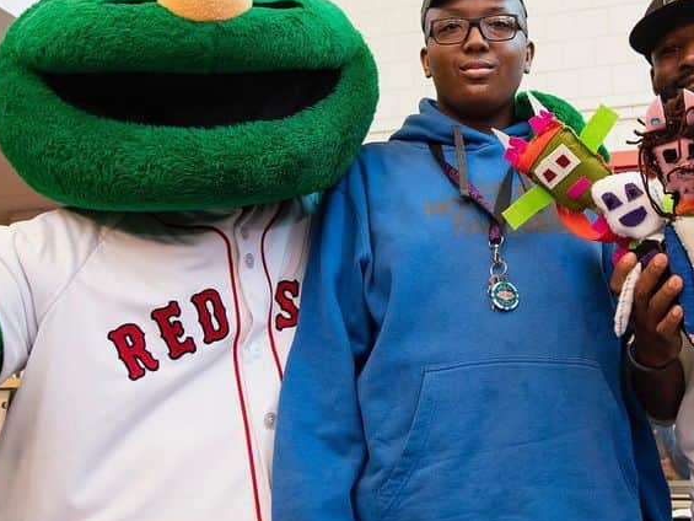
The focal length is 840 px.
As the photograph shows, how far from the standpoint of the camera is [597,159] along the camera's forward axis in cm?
112

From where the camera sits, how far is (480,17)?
1356 mm

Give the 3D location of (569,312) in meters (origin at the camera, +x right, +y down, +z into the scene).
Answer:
(0.31, 0.07, 1.16)

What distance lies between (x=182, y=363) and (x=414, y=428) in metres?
0.34

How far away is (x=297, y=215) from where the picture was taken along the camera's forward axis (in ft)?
4.42

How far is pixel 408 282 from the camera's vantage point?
45.8 inches

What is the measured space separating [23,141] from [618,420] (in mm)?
902

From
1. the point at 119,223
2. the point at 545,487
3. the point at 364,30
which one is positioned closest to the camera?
the point at 545,487

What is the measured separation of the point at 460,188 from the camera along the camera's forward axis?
126cm

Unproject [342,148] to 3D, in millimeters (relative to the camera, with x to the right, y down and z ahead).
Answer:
(-6, -167, 1238)

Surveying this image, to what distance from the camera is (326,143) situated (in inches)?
47.1

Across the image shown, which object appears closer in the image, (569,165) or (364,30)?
(569,165)

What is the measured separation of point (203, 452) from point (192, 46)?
55 centimetres

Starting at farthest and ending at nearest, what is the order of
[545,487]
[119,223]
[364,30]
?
1. [364,30]
2. [119,223]
3. [545,487]

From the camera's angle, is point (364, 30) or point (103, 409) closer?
point (103, 409)

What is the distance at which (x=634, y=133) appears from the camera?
1.09 metres

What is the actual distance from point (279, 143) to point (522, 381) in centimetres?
46

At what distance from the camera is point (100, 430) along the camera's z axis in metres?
1.13

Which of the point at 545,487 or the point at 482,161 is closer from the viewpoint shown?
the point at 545,487

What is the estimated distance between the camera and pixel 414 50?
4427 millimetres

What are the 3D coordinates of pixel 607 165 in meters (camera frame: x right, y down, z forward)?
(0.37, -0.13, 1.15)

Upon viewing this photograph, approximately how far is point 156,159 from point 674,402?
0.83 m

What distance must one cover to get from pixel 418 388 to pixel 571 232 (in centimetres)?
33
